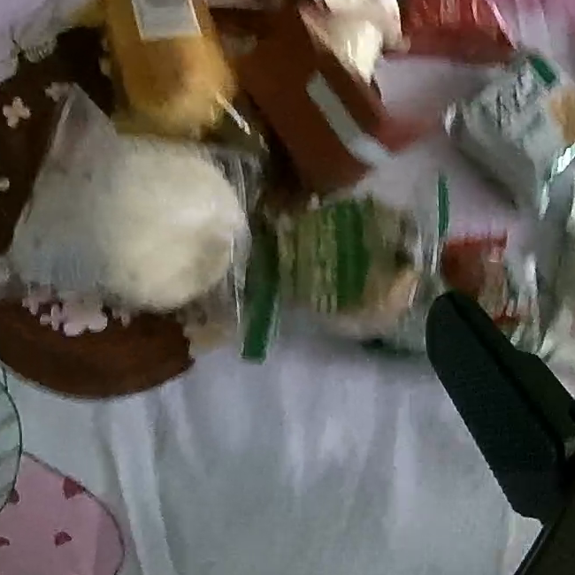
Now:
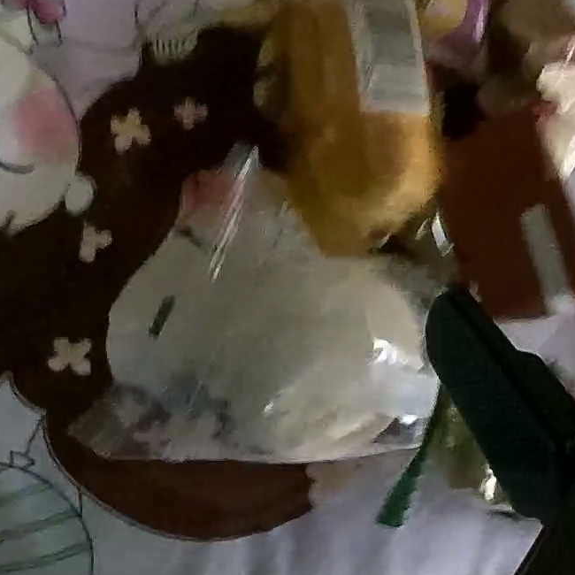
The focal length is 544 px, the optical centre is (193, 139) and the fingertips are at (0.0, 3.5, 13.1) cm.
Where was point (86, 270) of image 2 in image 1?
out of view
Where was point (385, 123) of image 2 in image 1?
[163, 46]
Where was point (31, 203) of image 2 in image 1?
out of view
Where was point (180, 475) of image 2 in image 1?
[80, 344]
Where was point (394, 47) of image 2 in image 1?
out of view
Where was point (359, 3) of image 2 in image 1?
out of view
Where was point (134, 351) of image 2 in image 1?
[27, 255]
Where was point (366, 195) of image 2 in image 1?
[168, 103]
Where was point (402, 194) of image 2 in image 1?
[194, 94]
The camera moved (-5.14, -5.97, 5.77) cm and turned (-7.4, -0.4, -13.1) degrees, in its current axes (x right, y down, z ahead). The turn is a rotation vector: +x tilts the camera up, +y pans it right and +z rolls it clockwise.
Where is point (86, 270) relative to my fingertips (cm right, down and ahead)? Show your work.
In image 1: out of view, so can't triangulate
Depth ≈ 16.4 cm
Right of the camera ≈ -3.3 cm
Down from the camera ≈ 4.1 cm
Offset = (right, down, depth) - fingertips = (-3.3, 4.1, 16.4) - (0.0, 3.5, 13.1) = (-3.3, 0.6, 3.3) cm
Between the fingers? no
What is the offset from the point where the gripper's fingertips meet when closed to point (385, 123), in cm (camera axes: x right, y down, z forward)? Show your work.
In image 1: (163, 46)
Lens distortion: small
Corrected for the turn = (163, 46) rotated by (7.4, 0.4, 13.1) degrees = (197, -32)
Disparity in x = 197 - 385 = -188 px
Pixels from centre = 197 - 193 = 4 px
Depth = (focal length * move right - pixels from centre * move ahead) / disparity = (544 * (-5.14) - 4 * 5.77) / (-188) = (-2796.16 - 23.08) / (-188) = -2819.24 / (-188) = 15.0 cm
Right of the camera ≈ 5.5 cm
Down from the camera ≈ -0.5 cm
Offset = (right, down, depth) - fingertips = (5.5, -0.5, 15.0) - (0.0, 3.5, 13.1) = (5.5, -4.0, 1.9) cm
Between the fingers? no
